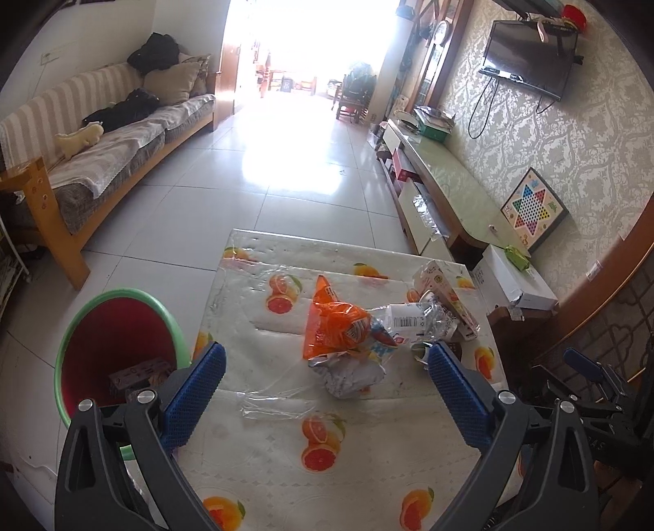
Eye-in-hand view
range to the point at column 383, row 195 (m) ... 1.6
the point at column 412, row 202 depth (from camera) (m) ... 1.2
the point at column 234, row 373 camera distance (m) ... 0.3
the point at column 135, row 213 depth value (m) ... 1.0
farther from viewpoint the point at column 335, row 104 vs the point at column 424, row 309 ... point at column 335, row 104
